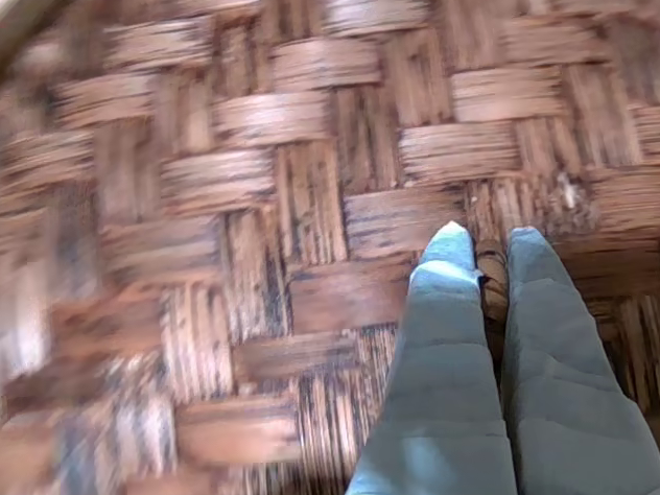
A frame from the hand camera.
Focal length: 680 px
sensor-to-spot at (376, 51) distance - 15.9 cm
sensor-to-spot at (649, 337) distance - 14.0 cm
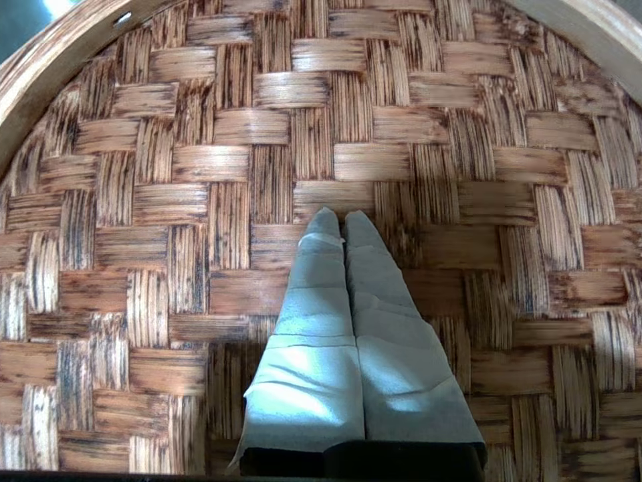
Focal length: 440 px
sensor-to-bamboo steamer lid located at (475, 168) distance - 13.8 cm
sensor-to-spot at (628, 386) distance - 13.2 cm
